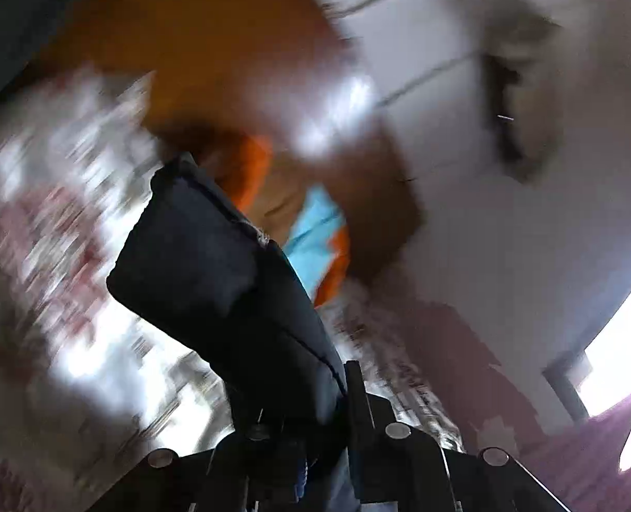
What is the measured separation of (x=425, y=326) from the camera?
1.30 metres

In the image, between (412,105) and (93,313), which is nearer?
(93,313)

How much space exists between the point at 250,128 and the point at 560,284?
1.33m

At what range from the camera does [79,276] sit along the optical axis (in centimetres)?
22.0

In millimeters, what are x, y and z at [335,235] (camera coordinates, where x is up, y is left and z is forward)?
(56, -54, 857)

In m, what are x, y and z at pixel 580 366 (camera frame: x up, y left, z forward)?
(-0.447, -1.156, 0.968)

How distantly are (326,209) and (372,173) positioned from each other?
253 millimetres

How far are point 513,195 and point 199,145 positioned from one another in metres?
1.39

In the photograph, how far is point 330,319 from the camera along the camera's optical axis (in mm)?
901

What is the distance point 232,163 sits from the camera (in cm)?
52.5

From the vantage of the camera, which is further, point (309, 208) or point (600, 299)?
point (600, 299)

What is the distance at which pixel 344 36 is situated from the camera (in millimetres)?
612

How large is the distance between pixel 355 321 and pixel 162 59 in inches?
37.38

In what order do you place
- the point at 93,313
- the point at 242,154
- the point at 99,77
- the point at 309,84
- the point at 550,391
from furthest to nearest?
1. the point at 550,391
2. the point at 309,84
3. the point at 242,154
4. the point at 99,77
5. the point at 93,313

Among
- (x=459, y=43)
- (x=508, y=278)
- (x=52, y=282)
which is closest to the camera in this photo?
(x=52, y=282)

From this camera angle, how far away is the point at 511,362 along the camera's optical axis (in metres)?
1.08

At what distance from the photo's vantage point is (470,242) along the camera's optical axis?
1335 mm

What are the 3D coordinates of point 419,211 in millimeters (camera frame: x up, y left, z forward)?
(196, -445, 1324)

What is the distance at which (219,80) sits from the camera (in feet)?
1.69

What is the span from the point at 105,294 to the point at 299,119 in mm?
581

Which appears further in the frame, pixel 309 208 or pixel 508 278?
pixel 508 278

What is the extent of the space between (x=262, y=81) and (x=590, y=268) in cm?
146.2

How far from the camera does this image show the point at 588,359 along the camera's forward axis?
0.96 meters
